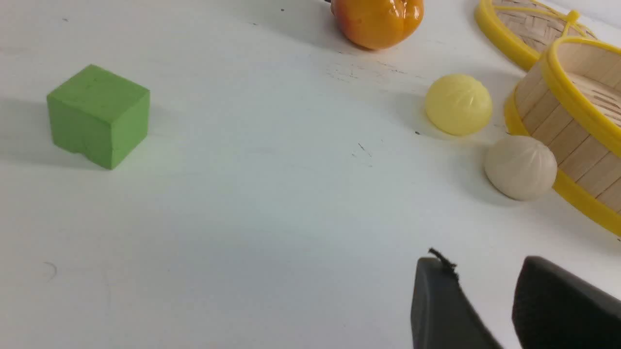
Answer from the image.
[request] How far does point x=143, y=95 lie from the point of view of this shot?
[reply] 22.9 centimetres.
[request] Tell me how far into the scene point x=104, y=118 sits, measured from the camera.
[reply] 21.0 centimetres.
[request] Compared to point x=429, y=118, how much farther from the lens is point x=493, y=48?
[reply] 15.4 centimetres.
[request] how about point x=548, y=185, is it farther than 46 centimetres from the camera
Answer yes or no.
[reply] No.
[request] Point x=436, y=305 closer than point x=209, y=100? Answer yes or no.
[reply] Yes.
